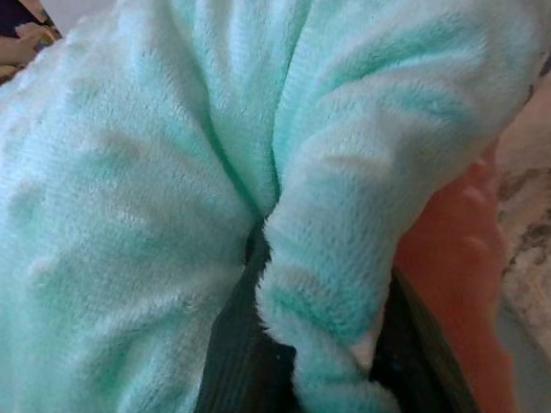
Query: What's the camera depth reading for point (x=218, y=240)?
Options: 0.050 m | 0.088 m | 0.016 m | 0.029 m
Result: 0.088 m
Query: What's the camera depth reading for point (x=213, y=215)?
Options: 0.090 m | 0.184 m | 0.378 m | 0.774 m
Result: 0.090 m
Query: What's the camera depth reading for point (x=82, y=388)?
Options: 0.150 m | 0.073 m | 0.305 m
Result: 0.073 m
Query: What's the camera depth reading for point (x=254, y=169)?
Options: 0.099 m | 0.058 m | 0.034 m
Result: 0.099 m
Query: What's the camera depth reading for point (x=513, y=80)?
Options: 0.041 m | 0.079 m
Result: 0.079 m
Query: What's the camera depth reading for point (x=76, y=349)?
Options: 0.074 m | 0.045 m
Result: 0.074 m
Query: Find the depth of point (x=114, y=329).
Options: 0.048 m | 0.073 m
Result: 0.073 m
